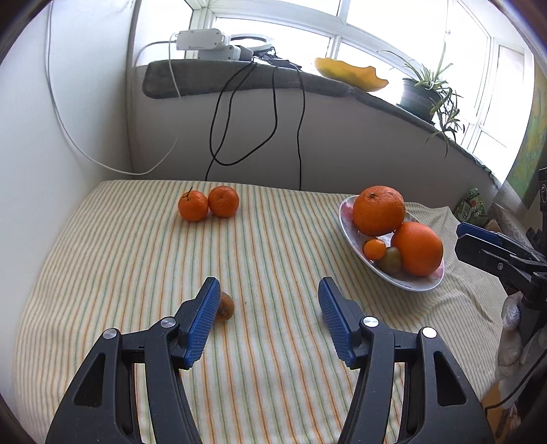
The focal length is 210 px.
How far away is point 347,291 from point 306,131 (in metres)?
0.34

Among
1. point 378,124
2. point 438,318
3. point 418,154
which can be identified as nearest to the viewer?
point 438,318

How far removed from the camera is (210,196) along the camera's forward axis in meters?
0.25

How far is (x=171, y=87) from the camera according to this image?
30.4 cm

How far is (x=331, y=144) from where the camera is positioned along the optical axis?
1.446ft

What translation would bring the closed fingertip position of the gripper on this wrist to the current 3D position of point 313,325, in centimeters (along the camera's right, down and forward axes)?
(3.9, 5.4, 4.1)

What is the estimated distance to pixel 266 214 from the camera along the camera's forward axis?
0.27m

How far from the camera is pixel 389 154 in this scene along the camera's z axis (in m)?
0.47

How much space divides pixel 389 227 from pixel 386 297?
3.29 inches

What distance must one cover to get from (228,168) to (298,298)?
1.120 ft

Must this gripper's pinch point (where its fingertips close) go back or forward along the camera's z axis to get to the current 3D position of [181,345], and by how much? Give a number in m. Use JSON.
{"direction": "back", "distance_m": 0.065}

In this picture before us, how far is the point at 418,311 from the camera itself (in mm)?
189

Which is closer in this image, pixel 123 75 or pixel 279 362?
pixel 279 362

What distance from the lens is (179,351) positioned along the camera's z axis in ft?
0.20

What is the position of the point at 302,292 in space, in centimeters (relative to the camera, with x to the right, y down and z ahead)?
(3.1, 6.4, 19.7)

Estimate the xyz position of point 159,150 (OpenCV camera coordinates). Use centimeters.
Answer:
(-23.9, -16.7, 39.2)

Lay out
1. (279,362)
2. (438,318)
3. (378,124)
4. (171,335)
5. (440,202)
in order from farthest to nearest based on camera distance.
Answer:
(440,202) → (378,124) → (438,318) → (279,362) → (171,335)

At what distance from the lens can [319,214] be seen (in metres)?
0.30

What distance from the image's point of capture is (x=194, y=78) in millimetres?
307

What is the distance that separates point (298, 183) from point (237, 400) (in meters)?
0.46

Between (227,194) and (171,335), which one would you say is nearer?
(171,335)

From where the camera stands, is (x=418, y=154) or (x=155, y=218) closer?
(x=155, y=218)

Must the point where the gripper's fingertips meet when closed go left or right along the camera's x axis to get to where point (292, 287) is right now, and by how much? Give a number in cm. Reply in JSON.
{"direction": "right", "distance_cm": 2.3}

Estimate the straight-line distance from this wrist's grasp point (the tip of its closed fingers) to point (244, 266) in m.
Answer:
0.08

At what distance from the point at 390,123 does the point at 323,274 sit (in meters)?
0.43

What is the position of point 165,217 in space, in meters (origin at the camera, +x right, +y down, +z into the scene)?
(-0.128, -0.012, 0.238)

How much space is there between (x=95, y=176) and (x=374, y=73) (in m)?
0.58
